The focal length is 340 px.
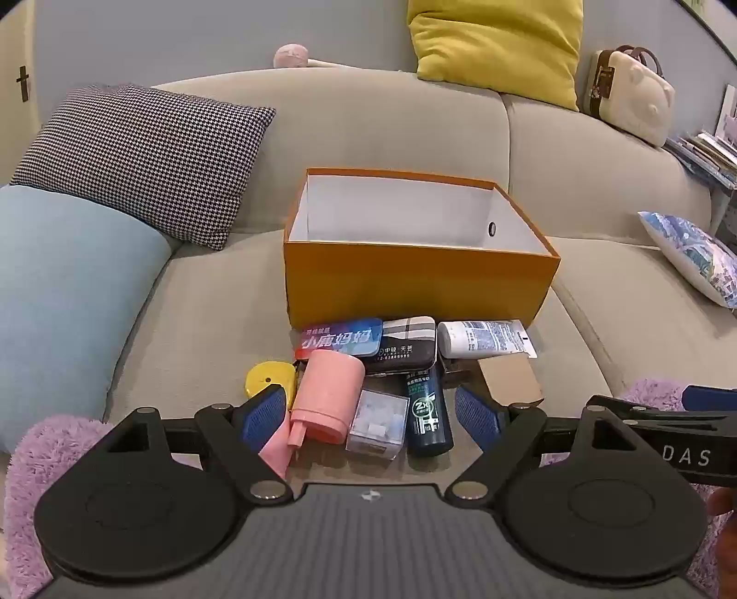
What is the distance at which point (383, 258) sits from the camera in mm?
326

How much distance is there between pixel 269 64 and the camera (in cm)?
60.0

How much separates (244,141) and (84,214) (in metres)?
0.28

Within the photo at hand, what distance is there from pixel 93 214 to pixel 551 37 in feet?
3.09

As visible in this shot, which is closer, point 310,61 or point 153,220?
point 153,220

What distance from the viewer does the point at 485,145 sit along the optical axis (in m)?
0.60

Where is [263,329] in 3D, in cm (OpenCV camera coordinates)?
(-12.8, 2.5, 39.6)

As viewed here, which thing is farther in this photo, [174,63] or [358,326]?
[174,63]

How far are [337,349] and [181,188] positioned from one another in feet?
1.21

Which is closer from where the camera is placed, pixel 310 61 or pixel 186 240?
pixel 186 240

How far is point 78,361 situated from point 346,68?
2.094 ft

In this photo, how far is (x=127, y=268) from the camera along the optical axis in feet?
1.23

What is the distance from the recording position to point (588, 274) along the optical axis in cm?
54.6

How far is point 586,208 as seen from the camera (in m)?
0.66

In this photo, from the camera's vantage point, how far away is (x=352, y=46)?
0.60 metres

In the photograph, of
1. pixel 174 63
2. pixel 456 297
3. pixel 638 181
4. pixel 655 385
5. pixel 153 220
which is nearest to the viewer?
pixel 655 385

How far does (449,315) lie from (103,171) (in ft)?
1.88

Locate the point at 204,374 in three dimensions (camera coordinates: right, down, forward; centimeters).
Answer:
(-18.2, 7.2, 34.1)

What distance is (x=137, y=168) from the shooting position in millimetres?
423

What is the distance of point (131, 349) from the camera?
0.35 metres

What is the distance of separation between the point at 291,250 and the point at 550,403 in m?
0.33

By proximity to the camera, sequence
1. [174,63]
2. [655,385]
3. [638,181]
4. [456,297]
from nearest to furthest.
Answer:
[655,385]
[456,297]
[174,63]
[638,181]

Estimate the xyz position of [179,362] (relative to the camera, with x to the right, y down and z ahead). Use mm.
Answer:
(-218, 62, 348)
